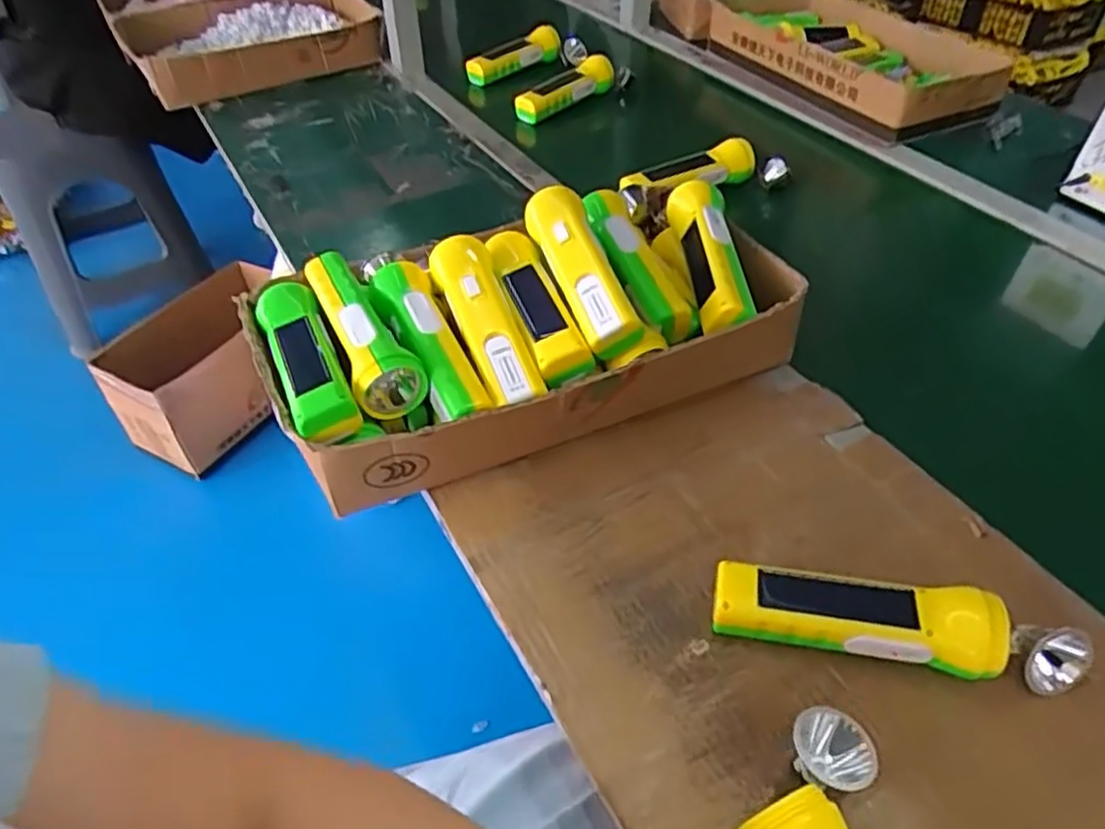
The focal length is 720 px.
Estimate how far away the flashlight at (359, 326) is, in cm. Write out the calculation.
Opposite edges: (331, 251), (404, 417)
Real size ~ 14.2 cm
Size in pixels = sqrt((404 - 331)**2 + (417 - 251)**2) = 181 px
Depth = focal length * real size / size in pixels = 720 * 14.2 / 181 = 56.5 cm
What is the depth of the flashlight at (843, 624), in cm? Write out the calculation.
Opposite edges: (713, 605), (1012, 637)
Real size ~ 18.7 cm
Size in pixels = sqrt((1012 - 713)**2 + (637 - 605)**2) = 301 px
Depth = focal length * real size / size in pixels = 720 * 18.7 / 301 = 44.7 cm
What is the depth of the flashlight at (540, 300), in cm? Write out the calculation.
Opposite edges: (507, 230), (573, 380)
Real size ~ 13.3 cm
Size in pixels = sqrt((573 - 507)**2 + (380 - 230)**2) = 164 px
Depth = focal length * real size / size in pixels = 720 * 13.3 / 164 = 58.4 cm
